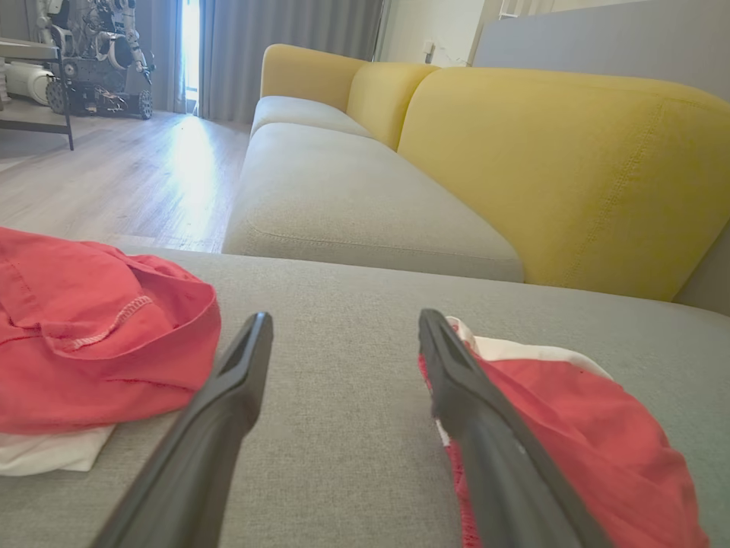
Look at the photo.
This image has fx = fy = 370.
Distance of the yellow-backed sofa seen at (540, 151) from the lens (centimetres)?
80.0 centimetres
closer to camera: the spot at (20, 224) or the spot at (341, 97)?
the spot at (20, 224)
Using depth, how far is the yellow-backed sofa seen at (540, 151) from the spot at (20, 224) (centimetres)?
147.8 centimetres
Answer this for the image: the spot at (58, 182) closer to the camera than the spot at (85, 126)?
yes
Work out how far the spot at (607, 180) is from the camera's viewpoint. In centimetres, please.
65.2 centimetres
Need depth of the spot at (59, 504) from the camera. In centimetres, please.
16.0 centimetres
